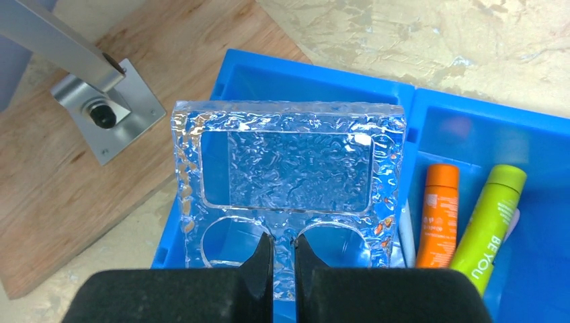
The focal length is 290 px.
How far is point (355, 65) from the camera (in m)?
0.342
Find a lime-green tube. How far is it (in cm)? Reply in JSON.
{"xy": [481, 240], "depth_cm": 25.6}
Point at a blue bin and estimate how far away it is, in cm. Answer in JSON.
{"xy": [472, 134], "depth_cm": 23.4}
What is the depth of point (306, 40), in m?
0.356
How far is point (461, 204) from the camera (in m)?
0.294
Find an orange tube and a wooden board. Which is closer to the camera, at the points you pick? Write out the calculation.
Orange tube: pixel (438, 237), depth ≈ 26.7 cm
Wooden board: pixel (68, 198), depth ≈ 34.4 cm
Comparison: 26.7 < 34.4
Answer: orange tube
